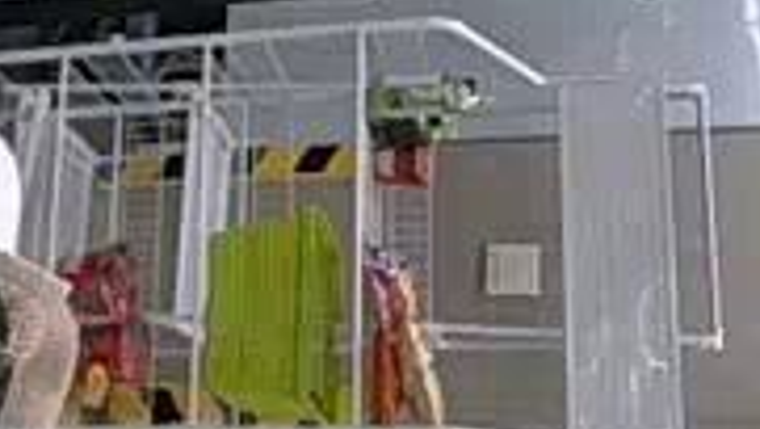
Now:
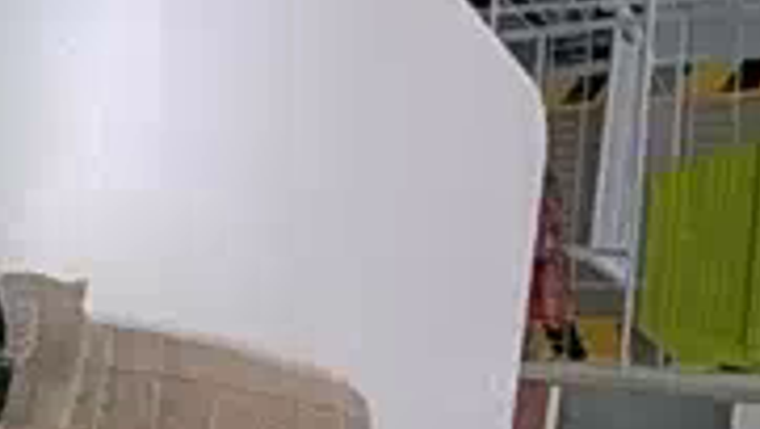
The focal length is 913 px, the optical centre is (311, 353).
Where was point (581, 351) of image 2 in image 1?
[175, 415]
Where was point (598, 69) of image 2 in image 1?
[178, 148]
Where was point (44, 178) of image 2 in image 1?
out of view
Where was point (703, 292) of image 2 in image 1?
[260, 351]
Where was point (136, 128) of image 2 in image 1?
out of view
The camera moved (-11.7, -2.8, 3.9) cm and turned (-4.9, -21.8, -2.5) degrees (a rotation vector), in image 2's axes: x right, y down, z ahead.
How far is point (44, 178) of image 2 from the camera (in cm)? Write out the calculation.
In image 1: out of view, so can't triangulate
Depth ≈ 30.5 cm
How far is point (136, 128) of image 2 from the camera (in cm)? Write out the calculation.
In image 1: out of view, so can't triangulate
Depth ≈ 33.7 cm
